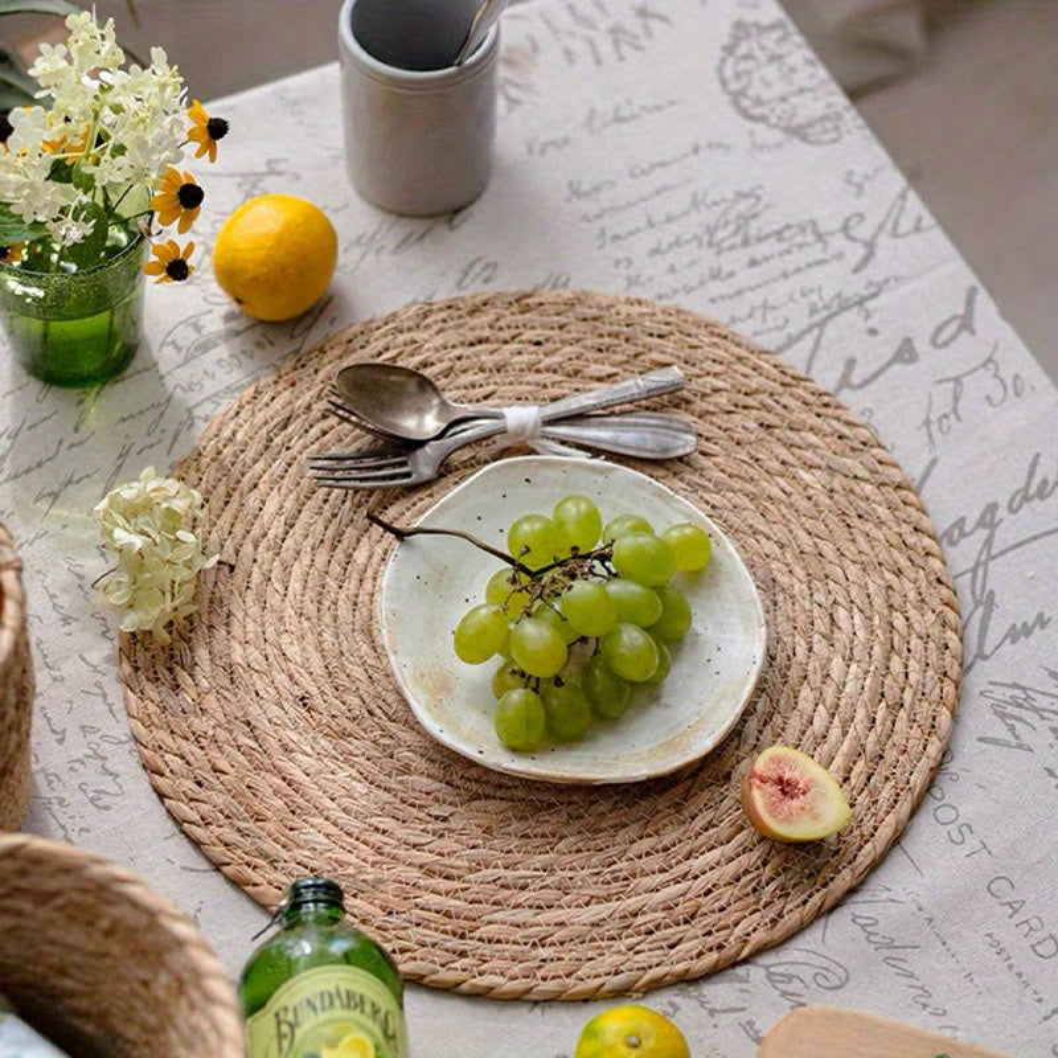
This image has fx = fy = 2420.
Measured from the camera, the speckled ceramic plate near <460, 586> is 1.140m away.
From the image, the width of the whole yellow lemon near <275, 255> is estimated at 0.062m.
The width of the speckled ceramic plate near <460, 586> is 0.178m.
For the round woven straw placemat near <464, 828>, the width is 0.384m.
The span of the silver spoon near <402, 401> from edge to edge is 0.033m.
